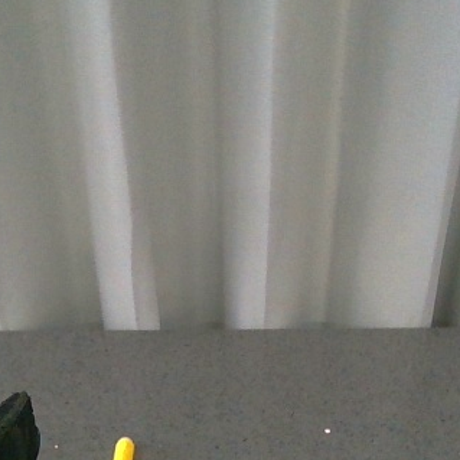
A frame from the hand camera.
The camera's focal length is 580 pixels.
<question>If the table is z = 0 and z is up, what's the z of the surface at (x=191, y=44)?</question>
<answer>roughly 11.8 in</answer>
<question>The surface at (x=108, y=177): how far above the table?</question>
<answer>roughly 7.2 in</answer>
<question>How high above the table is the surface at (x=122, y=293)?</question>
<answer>roughly 1.9 in</answer>
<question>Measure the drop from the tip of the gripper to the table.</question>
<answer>roughly 11.4 in</answer>
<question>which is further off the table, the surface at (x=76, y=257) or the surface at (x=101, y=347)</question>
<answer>the surface at (x=76, y=257)</answer>
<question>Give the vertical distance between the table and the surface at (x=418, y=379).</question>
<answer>roughly 0.0 in</answer>
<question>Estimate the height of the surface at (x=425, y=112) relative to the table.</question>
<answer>roughly 9.5 in</answer>
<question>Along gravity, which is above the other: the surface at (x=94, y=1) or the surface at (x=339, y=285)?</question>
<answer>the surface at (x=94, y=1)</answer>
